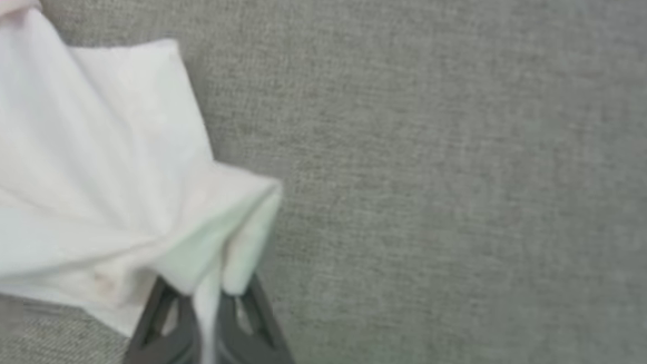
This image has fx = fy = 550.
point <626, 236> observed depth (mm): 165
depth to point <423, 135> (mm): 165
point <468, 6> z distance from camera (mm): 176
depth reading for point <458, 36> (mm): 173
point <253, 110> depth value (mm): 158
range to point <599, 358> (mm): 155
